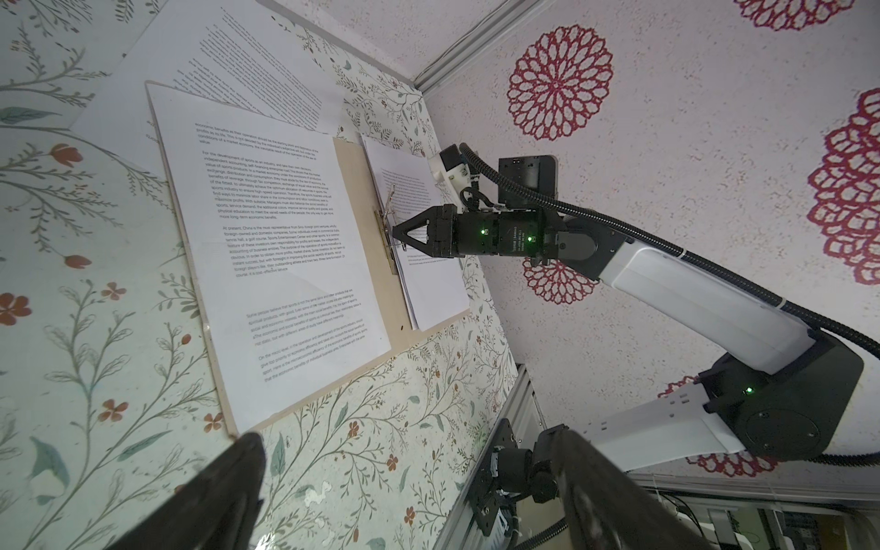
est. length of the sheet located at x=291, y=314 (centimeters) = 30.2
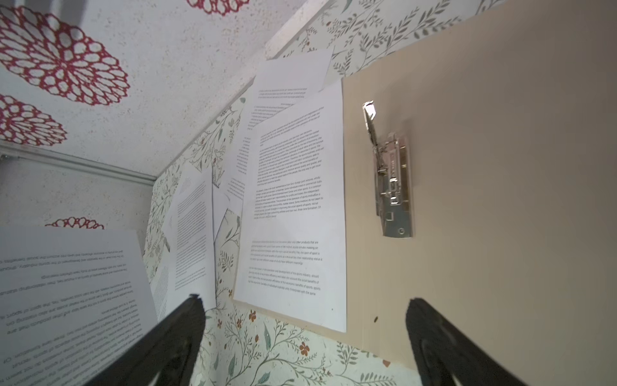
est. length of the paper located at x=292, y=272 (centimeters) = 29.7
